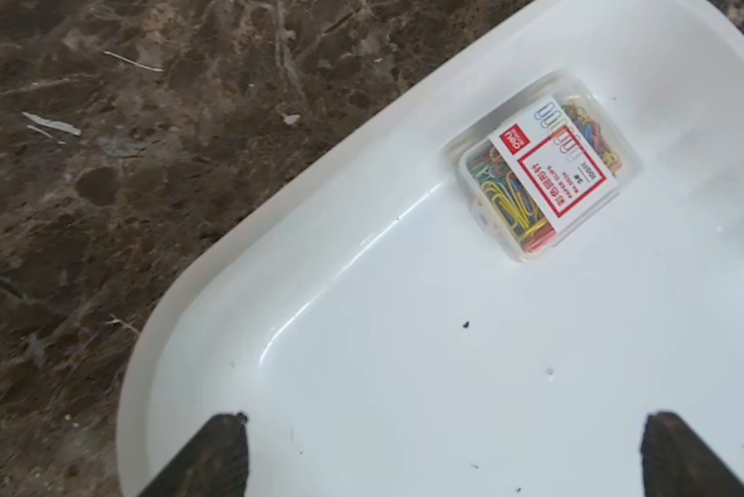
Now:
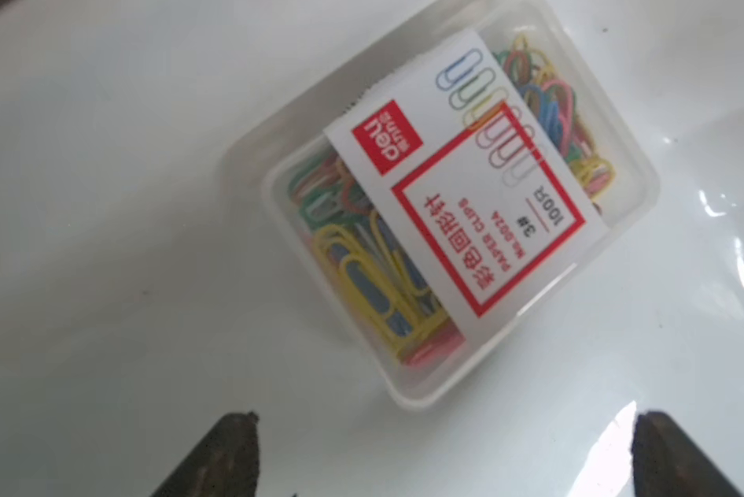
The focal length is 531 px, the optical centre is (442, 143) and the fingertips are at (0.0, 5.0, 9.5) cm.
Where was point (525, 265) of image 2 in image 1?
[579, 196]
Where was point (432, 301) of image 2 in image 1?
[537, 214]
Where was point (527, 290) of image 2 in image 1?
[581, 208]
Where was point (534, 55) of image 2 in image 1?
[578, 108]
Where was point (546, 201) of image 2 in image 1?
[587, 168]
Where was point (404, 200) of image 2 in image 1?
[523, 165]
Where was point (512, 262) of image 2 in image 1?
[573, 194]
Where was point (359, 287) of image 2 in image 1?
[501, 210]
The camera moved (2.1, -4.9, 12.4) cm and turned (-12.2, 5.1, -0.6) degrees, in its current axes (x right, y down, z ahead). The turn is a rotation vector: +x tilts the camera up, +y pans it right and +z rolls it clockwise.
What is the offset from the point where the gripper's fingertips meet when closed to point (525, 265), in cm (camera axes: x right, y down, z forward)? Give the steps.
Same point in image 1: (579, 196)
Lens distortion: small
With the camera's turn undone = (579, 196) rotated by (12.2, -5.1, 0.6) degrees = (530, 84)
Parallax in y = 84 - 265 = -181 px
Pixels from centre = 84 - 143 = -59 px
Depth = (focal length * move down - pixels from centre * move ahead) / parallax = (531 * (-4.9) - (-59) * 12.4) / (-181) = (-2601.9 - (-731.6)) / (-181) = -1870.3 / (-181) = 10.3 cm
Right of the camera: about 1.6 cm
Down from the camera: about 2.2 cm
Offset = (right, down, depth) - fingertips = (1.6, 2.2, 10.3) - (0.0, 5.0, 9.5) = (1.6, -2.8, 0.8) cm
Is that point where the fingertips would close? no
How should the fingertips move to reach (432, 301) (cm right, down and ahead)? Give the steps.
Same point in image 1: (537, 214)
Lens distortion: small
With the camera's turn undone = (537, 214) rotated by (12.2, -5.1, 0.6) degrees = (488, 101)
Parallax in y = 101 - 301 = -200 px
Pixels from centre = 101 - 143 = -42 px
Depth = (focal length * move down - pixels from centre * move ahead) / parallax = (531 * (-4.9) - (-42) * 12.4) / (-200) = (-2601.9 - (-520.8)) / (-200) = -2081.1 / (-200) = 10.4 cm
Right of the camera: about -0.2 cm
Down from the camera: about 2.9 cm
Offset = (right, down, depth) - fingertips = (-0.2, 2.9, 10.4) - (0.0, 5.0, 9.5) = (-0.2, -2.1, 0.9) cm
Is that point where the fingertips would close? no
